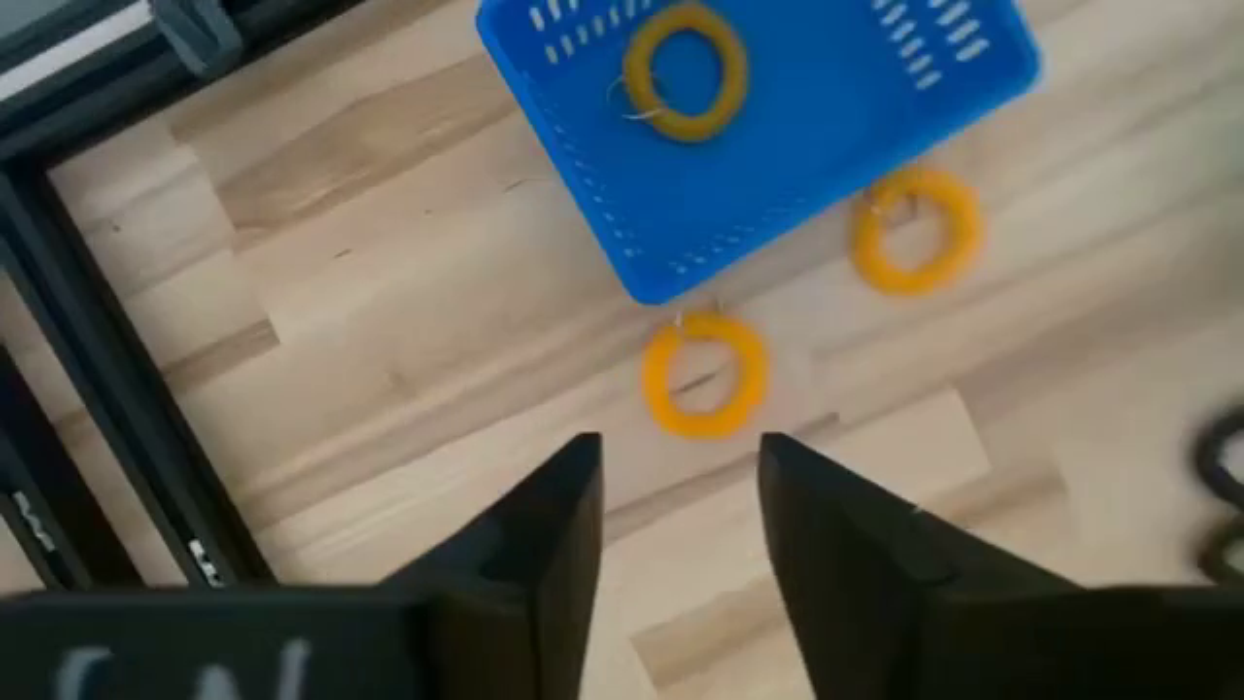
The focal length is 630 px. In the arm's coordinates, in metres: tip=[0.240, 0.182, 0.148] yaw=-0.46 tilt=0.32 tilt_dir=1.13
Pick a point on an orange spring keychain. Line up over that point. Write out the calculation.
Orange spring keychain: pixel (704, 374)
Spot straight below the gripper: (654, 391)
Offset right in the picture ≈ 0.021 m
Offset up in the picture ≈ 0.007 m
Picture right, in the arm's axes = (cos(yaw), sin(yaw)) = (cos(-0.46), sin(-0.46)) = (0.896, -0.444)
Picture up, in the arm's axes = (-sin(yaw), cos(yaw)) = (0.444, 0.896)
Move = offset right × picture right + offset up × picture up = 0.021 × (0.896, -0.444) + 0.007 × (0.444, 0.896) = (0.022, -0.003) m
Target = tip + move = (0.240, 0.182) + (0.022, -0.003) = (0.262, 0.179) m
Distance to move = √(0.022² + (-0.003)²) = 0.022 m
Lined up to begin with (within 0.02 m)? 0.022 ≥ 0.02, so no
